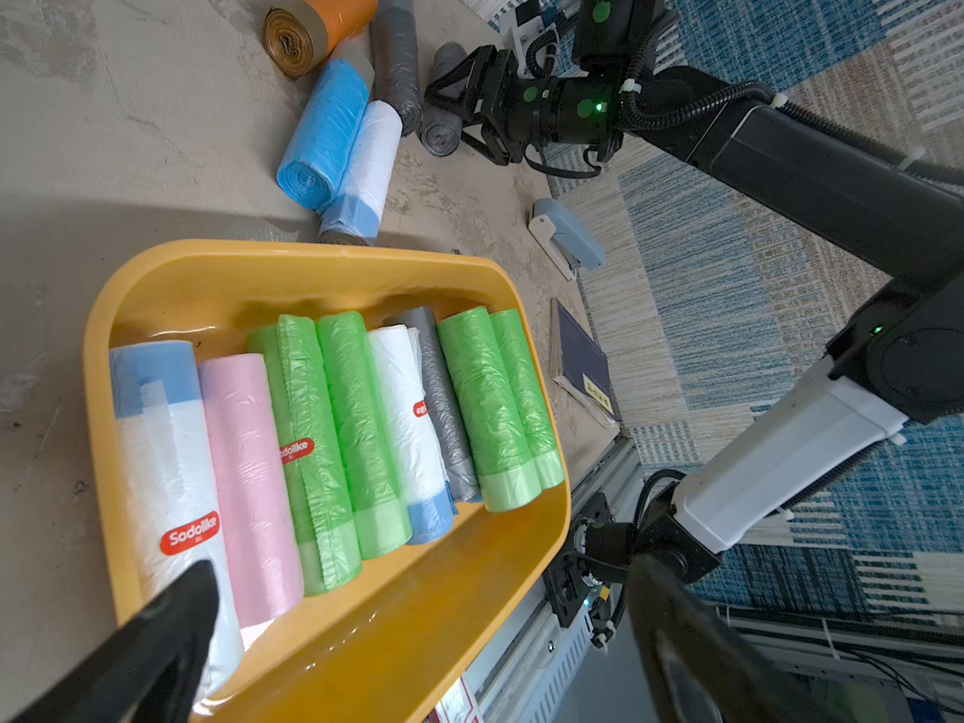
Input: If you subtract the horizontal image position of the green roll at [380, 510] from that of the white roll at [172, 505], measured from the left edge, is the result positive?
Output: no
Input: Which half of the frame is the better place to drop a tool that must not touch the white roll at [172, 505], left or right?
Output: right
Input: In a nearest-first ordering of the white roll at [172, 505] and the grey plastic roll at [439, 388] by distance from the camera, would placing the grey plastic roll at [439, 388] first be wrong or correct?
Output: wrong
